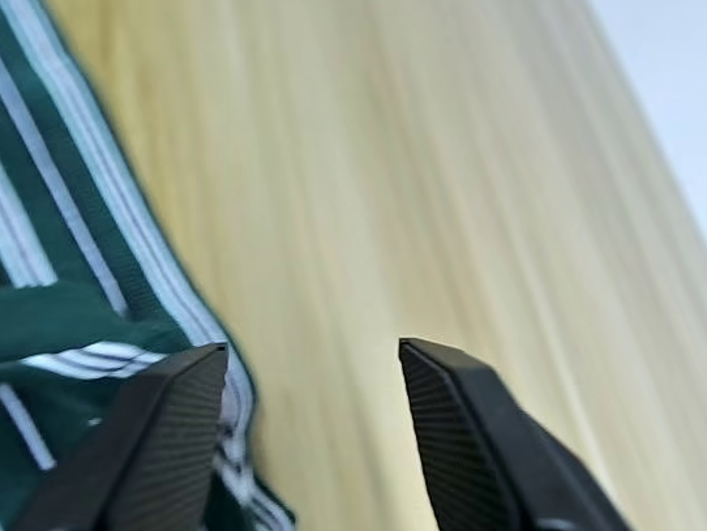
Input: How far off is the spot at (461, 411) from whoever took this picture, in centimeters? Roughly is fine. Just the number.
Output: 6
Input: Is the spot at (249, 308) less than 10 cm away from where the picture was taken?
Output: no
Input: I'm trying to tell which is farther from the camera, the spot at (673, 424) or the spot at (26, 73).
Output: spot at (673, 424)
